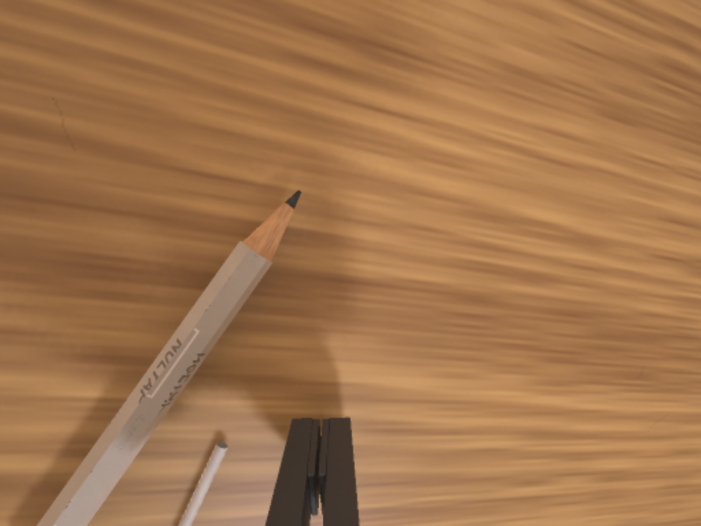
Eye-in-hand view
(1) Does the pencil at (169,374) sit on the left-hand side of the gripper in this picture?
Solution: Yep
(2) Tell me the end-effector-frame translation to the point at (656,170). In cm, please. Digits only. Use signs: + is right and down and forward.
Solution: (11.0, -5.8, 6.0)
(3) In its own camera frame, must the tool tip rise or drop to point straight at the pencil at (169,374)?
Solution: up
(4) Approach-axis distance from fingertips to the point at (154,265), please. In cm, please. Digits only.
Solution: 0.6
(5) Tell me whether the jaws would still fall short of the point at (601,406) once pushed 5 cm along their axis.
Solution: Nope
(6) left or right of the gripper, the point at (601,406)?
Solution: right
